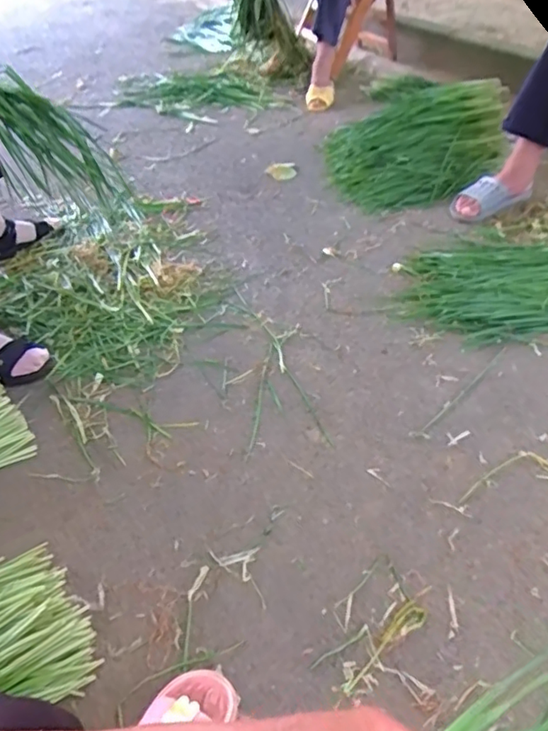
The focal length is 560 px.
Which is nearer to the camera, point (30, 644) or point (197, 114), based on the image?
point (30, 644)

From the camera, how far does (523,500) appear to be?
2.811ft

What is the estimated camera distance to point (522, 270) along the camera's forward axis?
1.214 meters

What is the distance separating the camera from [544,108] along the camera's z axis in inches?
53.16

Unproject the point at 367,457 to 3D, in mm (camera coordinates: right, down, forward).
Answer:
(154, 153, 932)

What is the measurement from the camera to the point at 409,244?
1.384m

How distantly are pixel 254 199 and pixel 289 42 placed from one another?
4.147 ft

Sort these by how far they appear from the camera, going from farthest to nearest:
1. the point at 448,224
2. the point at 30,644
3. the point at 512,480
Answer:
the point at 448,224 > the point at 512,480 > the point at 30,644

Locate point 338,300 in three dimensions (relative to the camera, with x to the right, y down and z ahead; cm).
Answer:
(14.2, -14.2, 123.3)

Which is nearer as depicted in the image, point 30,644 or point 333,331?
point 30,644

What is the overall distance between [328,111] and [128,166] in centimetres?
80.7

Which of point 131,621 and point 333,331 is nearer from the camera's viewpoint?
point 131,621

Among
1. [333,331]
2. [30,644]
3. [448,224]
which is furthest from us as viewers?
[448,224]

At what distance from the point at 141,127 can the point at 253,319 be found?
1.204 metres

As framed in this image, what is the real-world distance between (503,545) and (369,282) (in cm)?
66.1

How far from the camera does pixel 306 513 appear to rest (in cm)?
85.9

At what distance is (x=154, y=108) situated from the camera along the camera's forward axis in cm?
214.3

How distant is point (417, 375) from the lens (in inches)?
41.56

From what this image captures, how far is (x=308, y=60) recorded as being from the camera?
2.254 metres

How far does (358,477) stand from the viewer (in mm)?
908

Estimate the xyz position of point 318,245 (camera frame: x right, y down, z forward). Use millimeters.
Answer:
(110, -298, 1396)

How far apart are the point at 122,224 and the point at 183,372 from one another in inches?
22.61

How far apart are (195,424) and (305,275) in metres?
0.489
